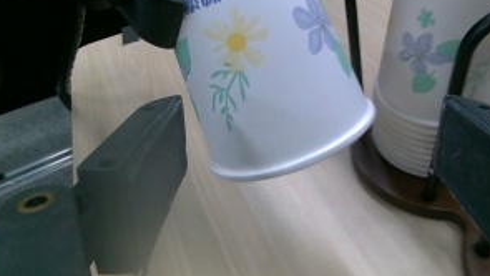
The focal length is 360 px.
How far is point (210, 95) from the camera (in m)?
0.12
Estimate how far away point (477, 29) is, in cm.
13.7
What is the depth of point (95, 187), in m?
0.06
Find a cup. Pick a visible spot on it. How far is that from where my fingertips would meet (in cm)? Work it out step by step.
Where the fingertips would meet: at (308, 115), depth ≈ 11.2 cm
Cup: at (284, 108), depth ≈ 11.8 cm
Ahead = object depth - fingertip depth = 11.8 - 11.2 = 0.6 cm
Right of the fingertips ≈ -0.7 cm
Down from the fingertips ≈ -0.2 cm
Total distance = sqrt(ahead^2 + right^2 + down^2) = sqrt(0.6^2 + (-0.7)^2 + (-0.2)^2) = 0.9 cm
